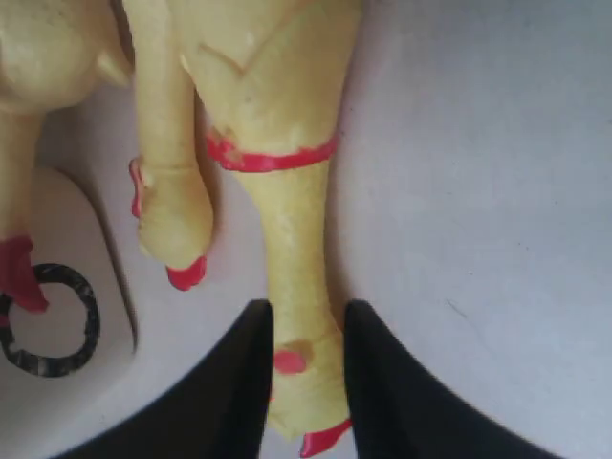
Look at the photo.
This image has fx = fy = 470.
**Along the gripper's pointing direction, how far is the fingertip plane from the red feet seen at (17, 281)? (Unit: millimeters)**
The red feet seen at (17, 281): 105 mm.

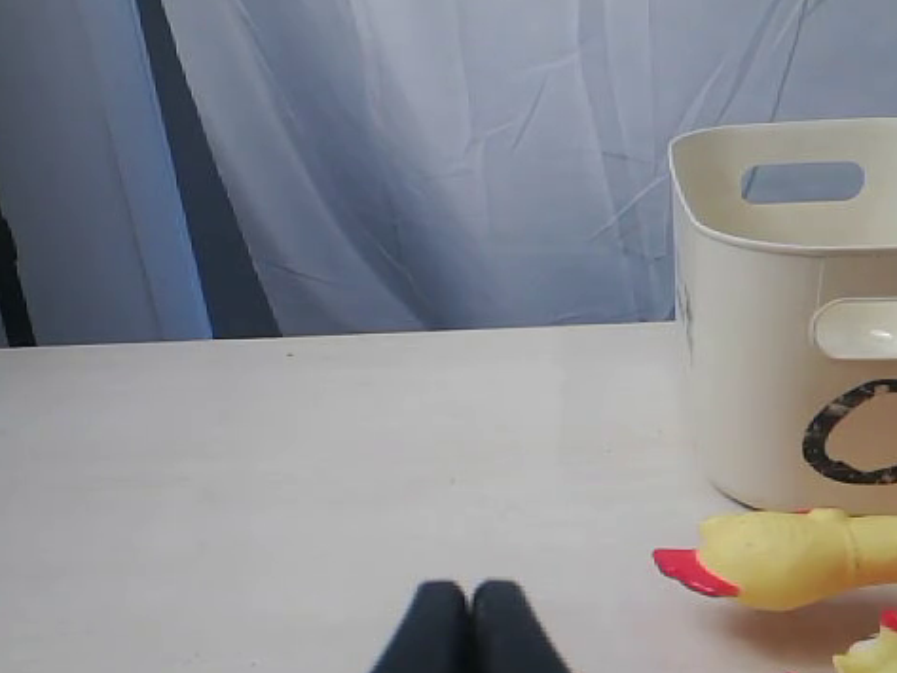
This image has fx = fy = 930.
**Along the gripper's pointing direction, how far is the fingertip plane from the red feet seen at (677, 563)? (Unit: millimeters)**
The red feet seen at (677, 563): 234 mm.

